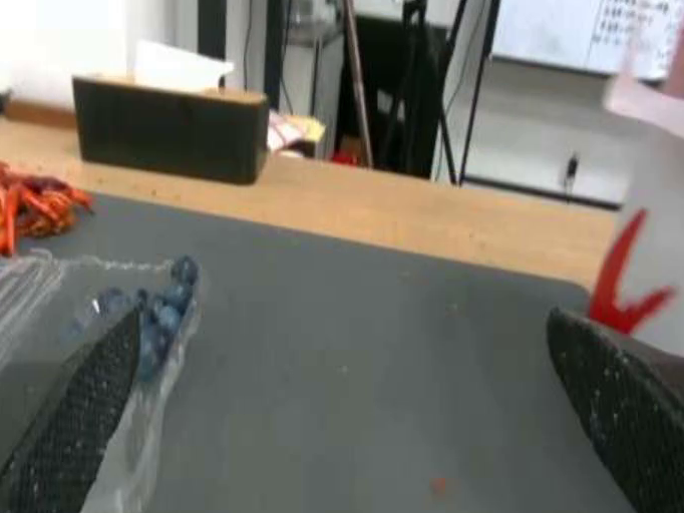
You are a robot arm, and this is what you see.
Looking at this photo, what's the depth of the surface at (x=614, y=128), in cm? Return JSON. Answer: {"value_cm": 274.8}
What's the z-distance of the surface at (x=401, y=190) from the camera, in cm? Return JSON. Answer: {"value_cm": 67.8}
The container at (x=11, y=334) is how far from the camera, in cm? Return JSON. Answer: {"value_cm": 25.6}
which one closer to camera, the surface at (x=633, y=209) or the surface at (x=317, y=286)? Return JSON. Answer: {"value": "surface at (x=633, y=209)"}
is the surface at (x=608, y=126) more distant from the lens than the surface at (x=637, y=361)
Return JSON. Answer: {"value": true}
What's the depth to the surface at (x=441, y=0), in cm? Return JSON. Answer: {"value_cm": 217.5}
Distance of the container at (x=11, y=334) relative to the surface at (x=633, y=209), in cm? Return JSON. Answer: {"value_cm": 40.3}
